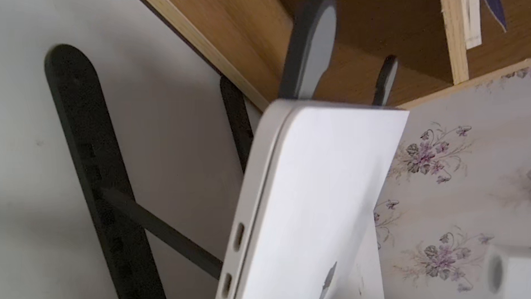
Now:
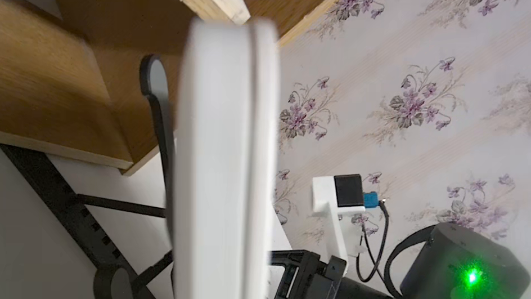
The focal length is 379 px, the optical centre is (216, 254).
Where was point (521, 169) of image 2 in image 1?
out of view
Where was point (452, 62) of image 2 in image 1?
out of view
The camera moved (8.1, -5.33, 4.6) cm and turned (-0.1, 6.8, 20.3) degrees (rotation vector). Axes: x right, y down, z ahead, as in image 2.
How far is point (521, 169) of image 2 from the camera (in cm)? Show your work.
Match in image 1: out of view, so can't triangulate
Estimated depth ~ 63.8 cm
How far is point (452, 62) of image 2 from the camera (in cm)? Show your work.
Match in image 1: out of view, so can't triangulate
Estimated depth ~ 67.1 cm
